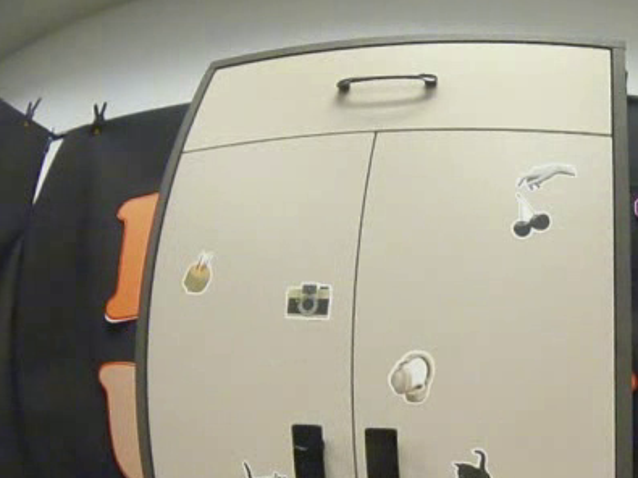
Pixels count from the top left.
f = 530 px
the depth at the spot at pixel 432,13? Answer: 195.4 centimetres
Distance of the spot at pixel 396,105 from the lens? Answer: 63.6 centimetres
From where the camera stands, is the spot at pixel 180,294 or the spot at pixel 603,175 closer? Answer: the spot at pixel 603,175
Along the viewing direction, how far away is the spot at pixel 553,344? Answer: 46.4 centimetres
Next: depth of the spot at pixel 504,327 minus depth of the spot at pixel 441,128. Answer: -10.9 centimetres
